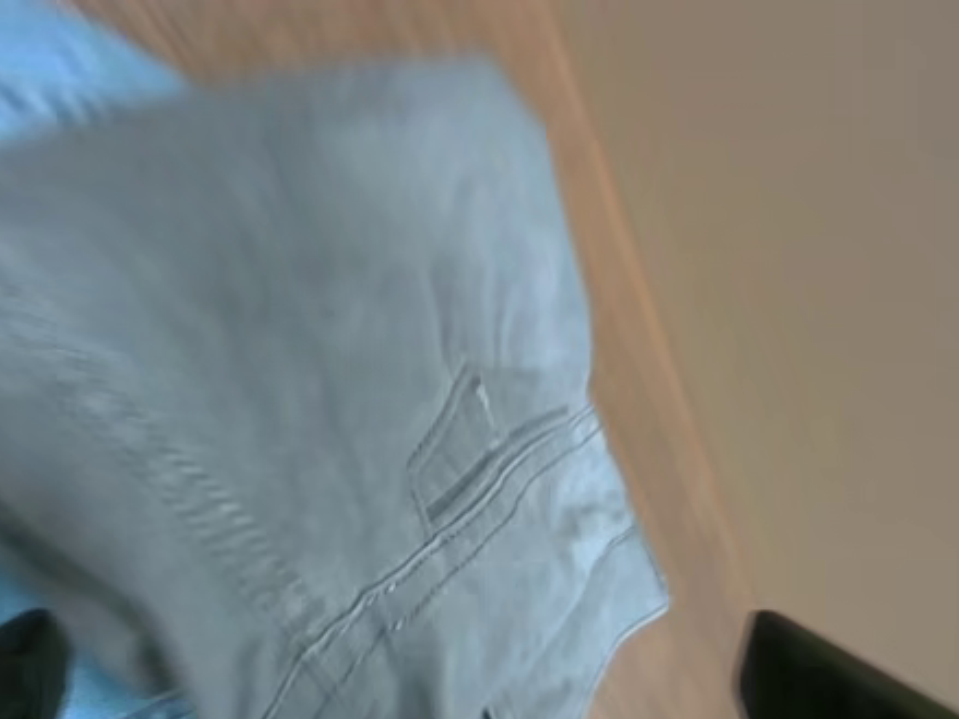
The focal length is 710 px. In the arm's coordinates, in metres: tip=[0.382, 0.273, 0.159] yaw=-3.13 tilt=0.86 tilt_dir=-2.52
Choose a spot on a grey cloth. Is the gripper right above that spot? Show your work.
Grey cloth: pixel (210, 324)
Spot straight below the gripper: (34, 503)
Error right in the picture ≈ 0.058 m
Error up in the picture ≈ 0.057 m
Picture right, in the arm's axes = (cos(yaw), sin(yaw)) = (cos(-3.13), sin(-3.13)) = (-1.000, -0.012)
Picture up, in the arm's axes = (-sin(yaw), cos(yaw)) = (0.012, -1.000)
Move = error right × picture right + error up × picture up = 0.058 × (-1.000, -0.012) + 0.057 × (0.012, -1.000) = (-0.057, -0.058) m
Target = tip + move = (0.382, 0.273) + (-0.057, -0.058) = (0.325, 0.215) m
Distance to move = √((-0.057)² + (-0.058)²) = 0.081 m
Lined up (within 0.02 m)? 0.081 ≥ 0.02, so no
